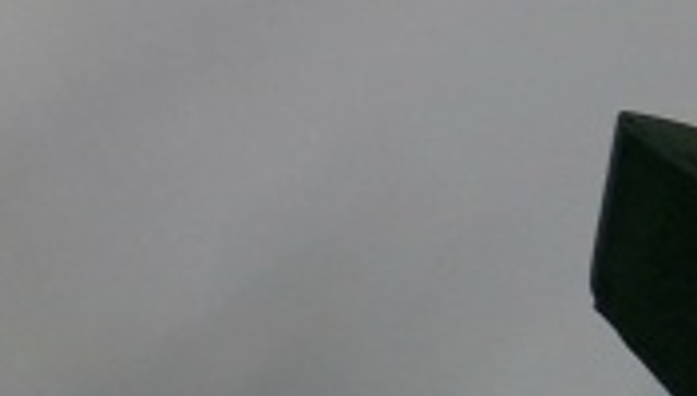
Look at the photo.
**Let me know the depth of the surface at (235, 164).**
Roughly 198 millimetres

**The surface at (116, 176) — depth?**
Roughly 193 millimetres

**I need to know which is nearer the camera, the surface at (1, 326) or the surface at (552, 57).**
The surface at (1, 326)

**Can you tell how far the surface at (53, 160) is from the camera?**
Roughly 193 millimetres

